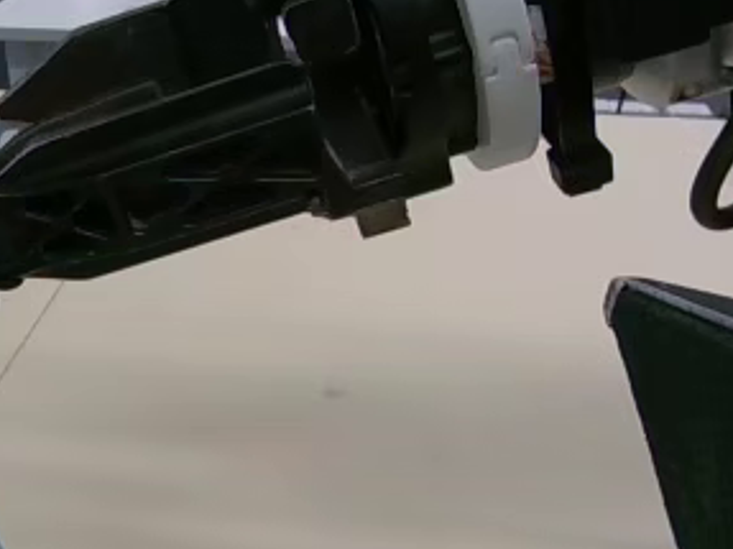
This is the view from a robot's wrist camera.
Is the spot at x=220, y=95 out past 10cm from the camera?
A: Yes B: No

A: Yes

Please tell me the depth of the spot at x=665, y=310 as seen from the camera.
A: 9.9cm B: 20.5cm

A: 9.9cm

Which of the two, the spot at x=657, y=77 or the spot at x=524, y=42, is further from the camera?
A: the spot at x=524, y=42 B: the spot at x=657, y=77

B: the spot at x=657, y=77

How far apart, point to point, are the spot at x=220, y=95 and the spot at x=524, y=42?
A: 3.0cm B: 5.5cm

B: 5.5cm

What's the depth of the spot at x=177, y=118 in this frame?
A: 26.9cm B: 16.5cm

B: 16.5cm

